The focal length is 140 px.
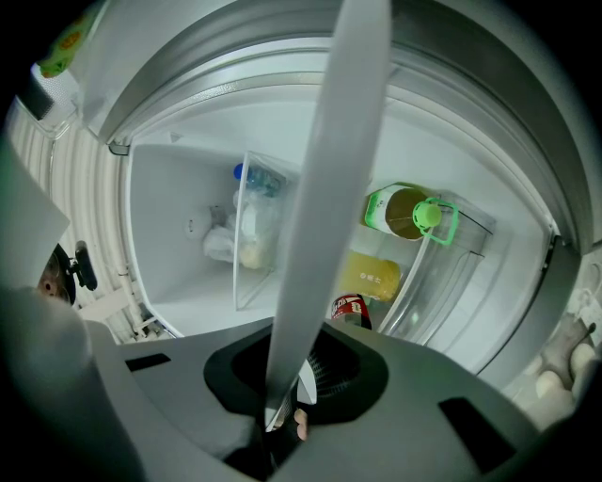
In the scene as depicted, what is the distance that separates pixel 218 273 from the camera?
515mm

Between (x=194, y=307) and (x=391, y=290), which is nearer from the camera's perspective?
(x=391, y=290)

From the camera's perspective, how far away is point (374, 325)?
1.031 ft

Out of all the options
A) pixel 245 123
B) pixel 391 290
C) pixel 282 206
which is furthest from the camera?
pixel 282 206

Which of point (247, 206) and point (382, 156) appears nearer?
point (382, 156)

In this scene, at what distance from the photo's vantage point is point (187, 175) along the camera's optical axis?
315 millimetres

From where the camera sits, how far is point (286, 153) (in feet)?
0.804

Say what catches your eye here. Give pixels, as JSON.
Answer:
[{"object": "clear upright bin", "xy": [253, 226]}]

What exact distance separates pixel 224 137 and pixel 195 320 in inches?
16.57

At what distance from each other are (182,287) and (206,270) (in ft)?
0.375

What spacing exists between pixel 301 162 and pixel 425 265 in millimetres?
330

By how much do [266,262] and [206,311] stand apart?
267 mm

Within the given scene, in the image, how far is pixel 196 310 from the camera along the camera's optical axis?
327 mm

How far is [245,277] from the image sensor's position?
0.535 meters

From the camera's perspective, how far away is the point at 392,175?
212 mm

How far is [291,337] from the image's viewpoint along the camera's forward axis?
0.053 metres

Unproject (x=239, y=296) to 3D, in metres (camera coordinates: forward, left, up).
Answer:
(0.427, 0.200, -0.169)

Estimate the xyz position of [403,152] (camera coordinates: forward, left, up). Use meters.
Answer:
(0.134, -0.126, 0.113)
